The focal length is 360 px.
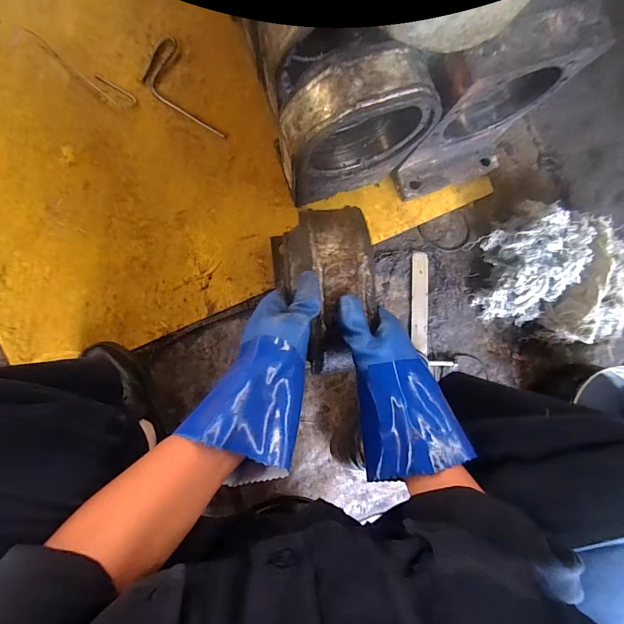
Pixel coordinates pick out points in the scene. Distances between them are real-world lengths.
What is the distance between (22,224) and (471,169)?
2.867 ft

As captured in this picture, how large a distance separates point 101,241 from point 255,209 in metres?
0.294

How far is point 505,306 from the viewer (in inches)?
28.86

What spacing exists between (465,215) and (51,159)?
824 mm

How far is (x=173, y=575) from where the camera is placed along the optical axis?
0.232m

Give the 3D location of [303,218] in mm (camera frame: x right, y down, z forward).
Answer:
(-10, -115, 444)

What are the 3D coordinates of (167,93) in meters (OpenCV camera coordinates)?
(-0.283, -0.428, 0.703)

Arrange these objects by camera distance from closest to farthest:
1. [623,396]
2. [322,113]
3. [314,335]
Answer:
[314,335] < [322,113] < [623,396]

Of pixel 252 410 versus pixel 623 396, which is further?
pixel 623 396

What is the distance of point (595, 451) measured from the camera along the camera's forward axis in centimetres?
32.2

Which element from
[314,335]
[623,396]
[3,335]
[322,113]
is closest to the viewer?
[314,335]

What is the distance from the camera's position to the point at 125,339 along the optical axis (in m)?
0.677

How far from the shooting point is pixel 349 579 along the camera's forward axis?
227 mm

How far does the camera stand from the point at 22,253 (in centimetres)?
64.9

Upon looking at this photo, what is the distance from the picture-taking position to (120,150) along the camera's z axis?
26.91 inches

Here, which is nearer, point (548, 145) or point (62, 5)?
point (62, 5)

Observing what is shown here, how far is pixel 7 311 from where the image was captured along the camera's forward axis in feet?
2.112

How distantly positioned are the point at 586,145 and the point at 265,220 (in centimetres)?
75.9

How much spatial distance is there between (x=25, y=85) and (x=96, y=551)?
81.8cm

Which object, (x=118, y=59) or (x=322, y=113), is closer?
(x=322, y=113)

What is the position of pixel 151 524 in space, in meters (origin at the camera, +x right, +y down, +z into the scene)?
(-0.118, 0.156, 0.264)

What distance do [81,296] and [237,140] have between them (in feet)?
1.383

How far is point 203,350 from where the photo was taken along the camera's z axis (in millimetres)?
699
